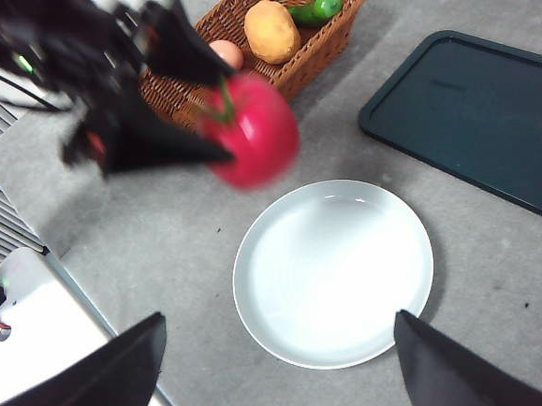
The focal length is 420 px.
Compared with the jaws, the tomato is off to the left.
The tomato appears at a camera distance of 264 millimeters.
For the fingertips to be even with the plate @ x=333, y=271, the arm must advance 247 millimeters.
